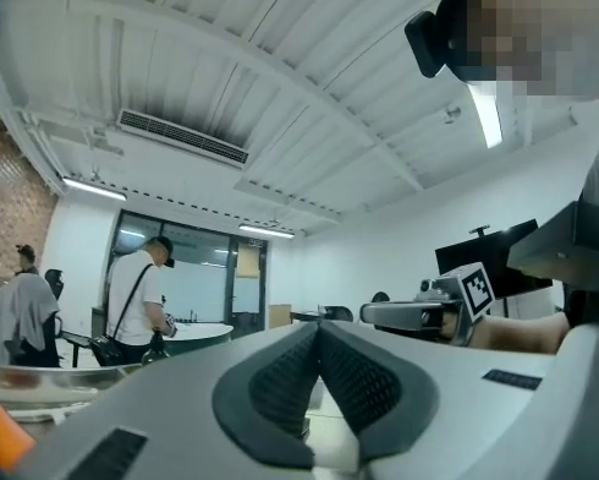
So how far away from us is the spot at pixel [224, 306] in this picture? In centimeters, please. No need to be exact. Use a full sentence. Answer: In camera coordinates, the spot at pixel [224, 306] has a depth of 508 centimeters.
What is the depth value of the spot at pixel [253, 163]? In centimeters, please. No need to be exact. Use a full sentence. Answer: The distance between the lens and the spot at pixel [253, 163] is 295 centimeters.
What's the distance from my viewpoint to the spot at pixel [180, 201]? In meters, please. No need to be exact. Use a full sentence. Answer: The z-distance from the camera to the spot at pixel [180, 201] is 4.32 meters.
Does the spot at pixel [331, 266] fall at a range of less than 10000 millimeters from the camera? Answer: yes
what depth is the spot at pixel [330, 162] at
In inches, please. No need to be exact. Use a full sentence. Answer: From the viewpoint of this photo, the spot at pixel [330, 162] is 114 inches away.
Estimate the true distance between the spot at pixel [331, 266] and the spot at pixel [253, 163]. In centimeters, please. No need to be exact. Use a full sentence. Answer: The spot at pixel [253, 163] lies at a distance from the spot at pixel [331, 266] of about 318 centimeters.
